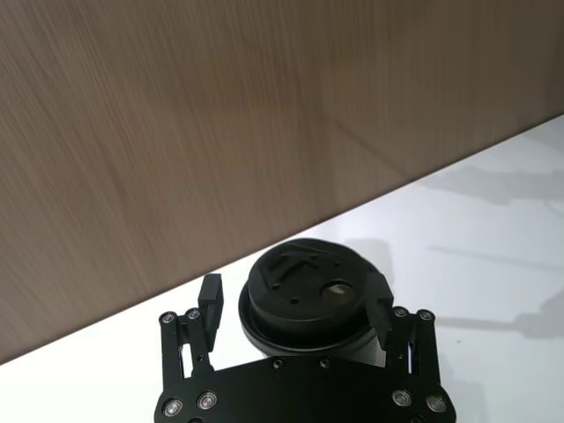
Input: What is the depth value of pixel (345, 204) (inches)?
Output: About 18.5 in.
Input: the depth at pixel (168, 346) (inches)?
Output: About 6.0 in.
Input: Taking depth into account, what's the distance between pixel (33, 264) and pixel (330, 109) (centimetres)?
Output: About 33.6 cm.
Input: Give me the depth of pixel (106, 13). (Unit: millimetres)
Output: About 264 mm.
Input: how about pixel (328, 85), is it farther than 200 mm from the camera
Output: Yes.
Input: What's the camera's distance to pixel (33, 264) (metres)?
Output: About 0.305 m.
